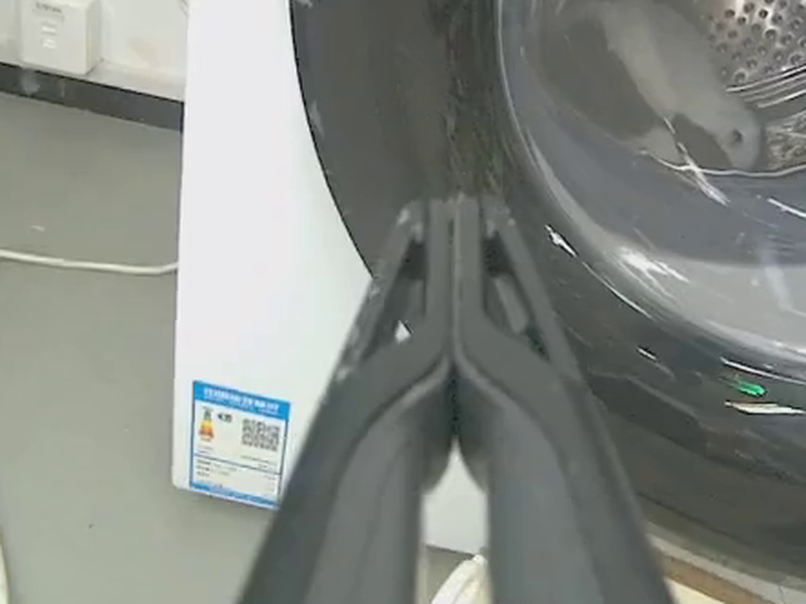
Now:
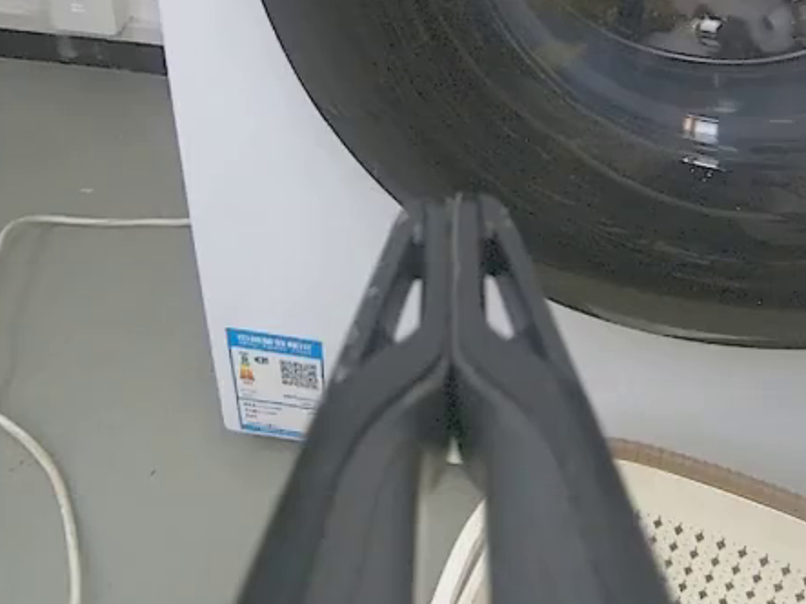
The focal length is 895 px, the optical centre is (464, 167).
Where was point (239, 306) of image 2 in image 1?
[209, 360]
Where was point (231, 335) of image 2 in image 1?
[198, 388]
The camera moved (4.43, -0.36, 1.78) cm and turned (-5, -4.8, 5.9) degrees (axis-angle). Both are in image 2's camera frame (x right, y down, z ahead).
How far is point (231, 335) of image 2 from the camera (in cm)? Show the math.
In image 1: (198, 388)
Lens distortion: small
Without the rotation = (198, 388) rotated by (5, 4.8, -5.9) degrees = (301, 324)
Disparity in x = 301 - 231 = 70 px
Pixels from centre = 301 - 464 = -163 px
Depth = (focal length * move right - pixels from centre * move ahead) / disparity = (895 * 4.43 - (-163) * 1.78) / 70 = (3964.85 - (-290.14)) / 70 = 4254.99 / 70 = 60.8 cm
